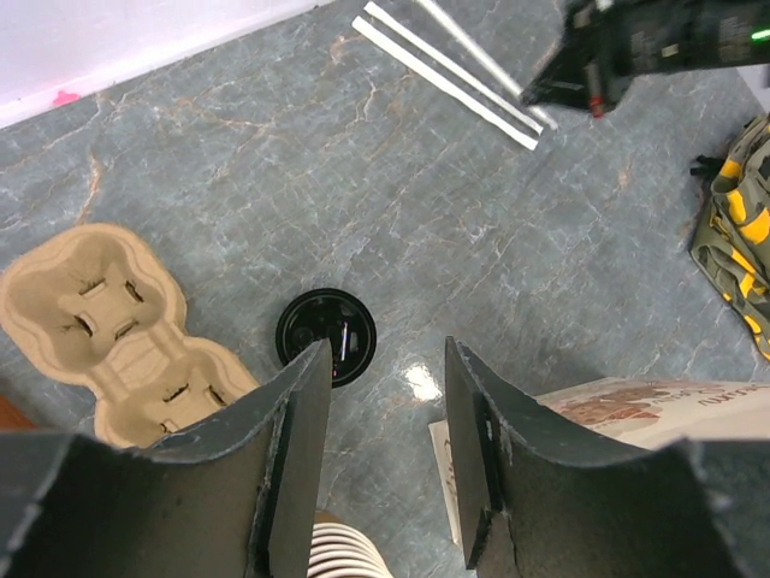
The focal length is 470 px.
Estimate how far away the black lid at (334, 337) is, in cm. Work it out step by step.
Physical span ≈ 8.9 cm
Opposite edges: (283, 313), (373, 355)
Span in the image = sqrt((373 - 283)^2 + (355 - 313)^2) = 99 px
Distance from the camera = focal length * physical span / span in the image = 470 * 8.9 / 99 = 42.3 cm
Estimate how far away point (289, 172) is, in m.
0.464
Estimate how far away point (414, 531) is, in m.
0.430
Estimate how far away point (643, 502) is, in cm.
3.5
